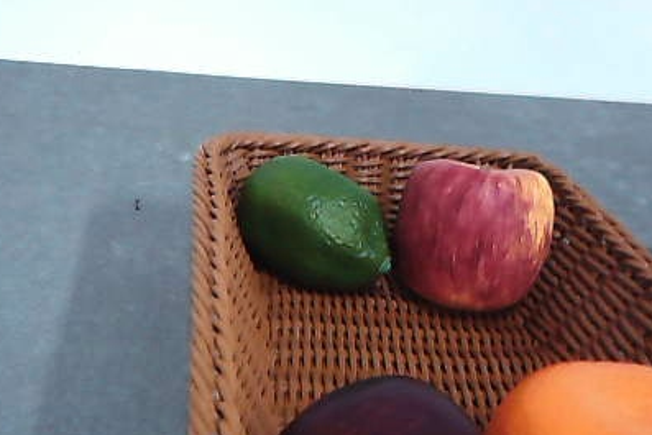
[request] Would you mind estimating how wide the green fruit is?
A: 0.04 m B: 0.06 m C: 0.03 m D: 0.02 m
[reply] B
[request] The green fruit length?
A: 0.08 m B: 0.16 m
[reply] A
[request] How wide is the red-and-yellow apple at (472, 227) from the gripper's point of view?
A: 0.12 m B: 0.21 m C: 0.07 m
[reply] C
